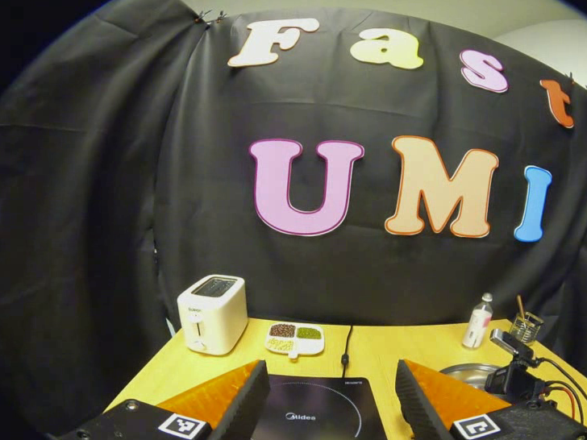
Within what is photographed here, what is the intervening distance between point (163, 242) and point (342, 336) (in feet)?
2.162

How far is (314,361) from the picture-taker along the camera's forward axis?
0.526 meters

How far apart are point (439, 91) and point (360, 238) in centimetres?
55.9

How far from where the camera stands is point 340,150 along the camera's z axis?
2.134 ft

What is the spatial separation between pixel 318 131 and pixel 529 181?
0.691m

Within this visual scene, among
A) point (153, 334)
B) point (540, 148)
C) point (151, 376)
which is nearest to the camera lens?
point (151, 376)

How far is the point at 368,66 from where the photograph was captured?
0.622 meters

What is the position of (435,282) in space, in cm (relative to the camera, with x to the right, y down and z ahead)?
(41.2, 20.2, 65.2)

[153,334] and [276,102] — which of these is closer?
[276,102]

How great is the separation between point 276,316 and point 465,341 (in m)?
0.577

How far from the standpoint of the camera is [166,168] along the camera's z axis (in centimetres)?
77.5

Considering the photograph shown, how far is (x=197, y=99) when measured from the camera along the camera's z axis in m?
0.745

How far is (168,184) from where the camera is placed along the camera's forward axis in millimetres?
776

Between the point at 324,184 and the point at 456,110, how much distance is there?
1.548 ft

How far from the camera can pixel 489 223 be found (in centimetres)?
60.6

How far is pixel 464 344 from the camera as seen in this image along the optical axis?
0.529 m

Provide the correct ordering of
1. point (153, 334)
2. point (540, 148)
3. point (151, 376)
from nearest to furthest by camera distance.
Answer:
point (151, 376), point (540, 148), point (153, 334)

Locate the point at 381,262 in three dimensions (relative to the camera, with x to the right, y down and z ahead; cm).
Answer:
(24.2, 13.0, 66.9)

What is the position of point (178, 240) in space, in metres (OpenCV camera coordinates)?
(-0.375, 0.065, 0.779)

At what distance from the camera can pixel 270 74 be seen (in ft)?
2.240

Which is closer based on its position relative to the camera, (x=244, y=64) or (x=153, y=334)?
(x=244, y=64)

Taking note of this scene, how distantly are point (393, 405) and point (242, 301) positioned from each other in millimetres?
487
